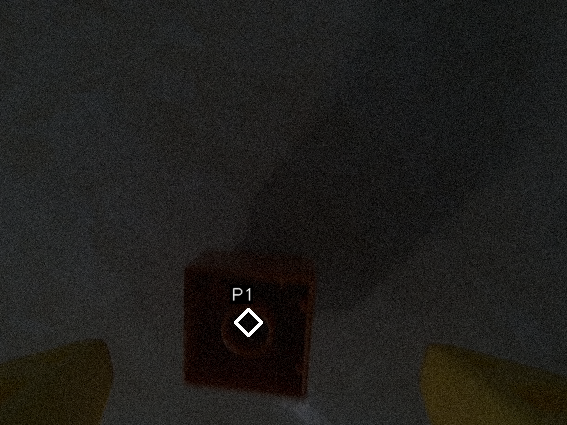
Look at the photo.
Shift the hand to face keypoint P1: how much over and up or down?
left by 4 mm, up by 6 mm
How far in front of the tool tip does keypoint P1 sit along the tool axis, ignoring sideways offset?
7 mm
